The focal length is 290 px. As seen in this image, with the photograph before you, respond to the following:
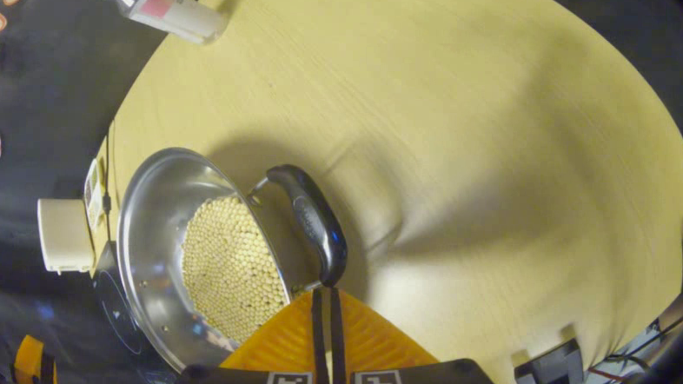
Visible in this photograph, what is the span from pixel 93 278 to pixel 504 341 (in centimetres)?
73.8

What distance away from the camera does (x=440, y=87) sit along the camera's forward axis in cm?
18.6

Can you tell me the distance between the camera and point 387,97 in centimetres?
20.4

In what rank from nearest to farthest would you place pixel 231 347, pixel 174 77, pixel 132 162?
pixel 231 347
pixel 174 77
pixel 132 162

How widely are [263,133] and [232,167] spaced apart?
5.5cm

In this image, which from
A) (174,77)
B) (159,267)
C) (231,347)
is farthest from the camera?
(174,77)

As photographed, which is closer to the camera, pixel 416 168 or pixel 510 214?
pixel 510 214

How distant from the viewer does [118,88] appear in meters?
0.411

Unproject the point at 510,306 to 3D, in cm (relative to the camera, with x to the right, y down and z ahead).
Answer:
(12.2, 9.2, 15.6)

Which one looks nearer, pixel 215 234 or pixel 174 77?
pixel 215 234

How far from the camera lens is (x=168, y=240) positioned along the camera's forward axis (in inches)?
11.06

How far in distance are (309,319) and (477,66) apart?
21.6cm

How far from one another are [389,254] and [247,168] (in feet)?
0.535

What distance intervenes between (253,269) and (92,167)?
607 millimetres

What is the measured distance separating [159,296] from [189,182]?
0.174m

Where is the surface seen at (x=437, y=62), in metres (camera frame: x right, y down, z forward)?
(0.077, -0.113, 0.187)

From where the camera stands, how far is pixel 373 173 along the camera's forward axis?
0.208m

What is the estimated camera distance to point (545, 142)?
152mm

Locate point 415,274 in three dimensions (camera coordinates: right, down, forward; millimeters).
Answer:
(55, 68, 189)

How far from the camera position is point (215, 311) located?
0.266m

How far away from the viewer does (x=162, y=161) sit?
220 millimetres

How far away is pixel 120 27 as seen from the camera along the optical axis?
285mm

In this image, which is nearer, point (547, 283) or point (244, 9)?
point (547, 283)
